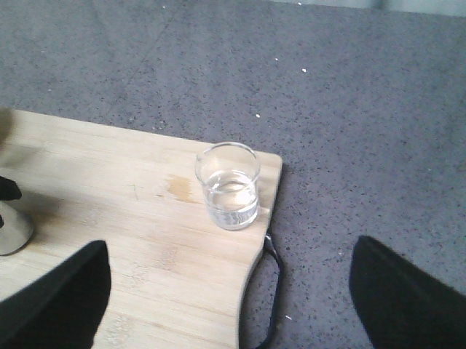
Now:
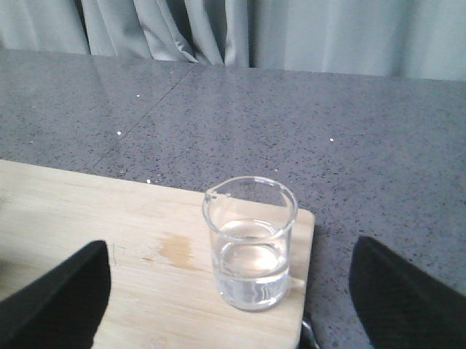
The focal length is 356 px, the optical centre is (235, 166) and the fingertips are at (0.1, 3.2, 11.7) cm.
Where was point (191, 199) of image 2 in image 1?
[188, 147]
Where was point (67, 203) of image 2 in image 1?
[93, 151]
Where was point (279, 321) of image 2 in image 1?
[250, 235]
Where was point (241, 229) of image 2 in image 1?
[224, 177]
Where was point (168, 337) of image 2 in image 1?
[178, 247]
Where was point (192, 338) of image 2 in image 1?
[193, 247]
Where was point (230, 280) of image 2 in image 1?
[217, 212]
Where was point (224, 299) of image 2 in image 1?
[214, 222]
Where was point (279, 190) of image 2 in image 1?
[250, 153]
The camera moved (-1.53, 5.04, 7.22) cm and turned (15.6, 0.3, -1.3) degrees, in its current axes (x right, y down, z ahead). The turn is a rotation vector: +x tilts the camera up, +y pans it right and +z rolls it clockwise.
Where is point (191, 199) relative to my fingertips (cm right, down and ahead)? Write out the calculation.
Same point in image 1: (188, 147)
Lens distortion: small
Corrected for the turn = (188, 147) rotated by (-15.6, -0.3, 1.3) degrees = (184, 244)
Disparity in y = 244 − 199 = 45 px
Pixels from centre = 244 − 166 = 78 px
Depth = (focal length × move down − pixels from centre × move ahead) / disparity = (356 × 5.04 − 78 × 7.22) / 45 = (1794.24 − 563.16) / 45 = 1231.08 / 45 = 27.4 cm
Right of the camera = (x − centre x) × depth / focal length = (191 − 235) × 27.4 / 356 = -3.4 cm
Down from the camera = (y − centre y) × depth / focal length = (199 − 166) × 27.4 / 356 = 2.5 cm
Offset = (right, down, depth) − fingertips = (-3.4, 2.5, 27.4) − (0.1, 3.2, 11.7) = (-3.5, -0.7, 15.7) cm
Between the fingers? no
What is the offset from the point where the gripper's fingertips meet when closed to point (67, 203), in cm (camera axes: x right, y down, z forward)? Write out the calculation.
Same point in image 1: (93, 151)
Lens distortion: small
Corrected for the turn = (93, 151) rotated by (-15.6, -0.3, 1.3) degrees = (87, 246)
Disparity in y = 246 − 203 = 43 px
Pixels from centre = 246 − 166 = 80 px
Depth = (focal length × move down − pixels from centre × move ahead) / disparity = (356 × 5.04 − 80 × 7.22) / 43 = (1794.24 − 577.6) / 43 = 1216.64 / 43 = 28.3 cm
Right of the camera = (x − centre x) × depth / focal length = (67 − 235) × 28.3 / 356 = -13.4 cm
Down from the camera = (y − centre y) × depth / focal length = (203 − 166) × 28.3 / 356 = 2.9 cm
Offset = (right, down, depth) − fingertips = (-13.4, 2.9, 28.3) − (0.1, 3.2, 11.7) = (-13.5, -0.3, 16.6) cm
Between the fingers? no
